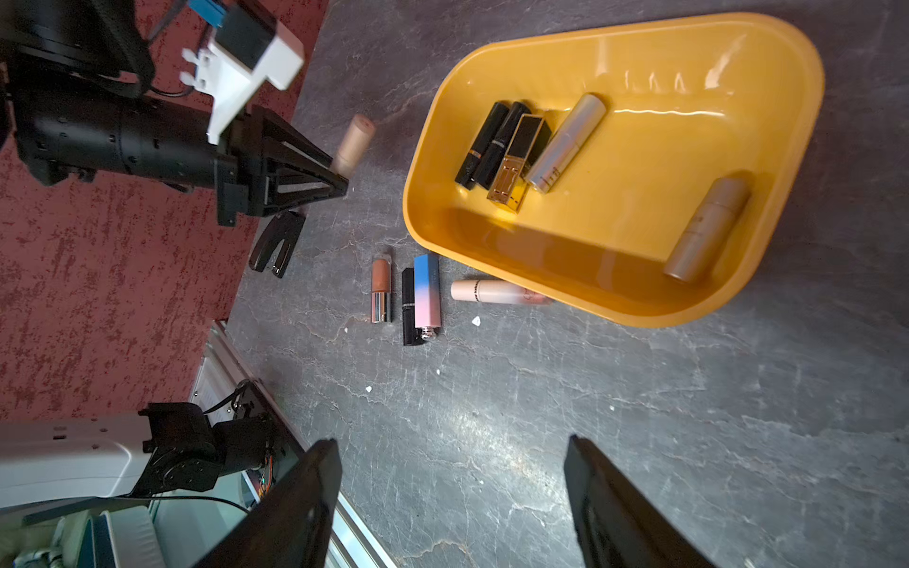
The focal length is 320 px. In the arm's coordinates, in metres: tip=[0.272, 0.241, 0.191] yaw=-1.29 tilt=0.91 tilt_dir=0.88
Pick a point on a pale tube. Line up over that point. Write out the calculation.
Pale tube: at (491, 291)
Where the gripper would land: (591, 403)
Error right in the image ≈ -0.070 m
Error up in the image ≈ 0.084 m
Image right, in the arm's axes = (cos(yaw), sin(yaw)) = (cos(-1.29), sin(-1.29)) = (0.277, -0.961)
Image up, in the arm's axes = (-sin(yaw), cos(yaw)) = (0.961, 0.277)
Move = error right × image right + error up × image up = -0.070 × (0.277, -0.961) + 0.084 × (0.961, 0.277) = (0.061, 0.091) m
Target = tip + move = (0.272, 0.241) + (0.061, 0.091) = (0.333, 0.332) m
Length of the move = √(0.061² + 0.091²) = 0.110 m
Lined up before moving (within 0.02 m)? 0.110 ≥ 0.02, so no
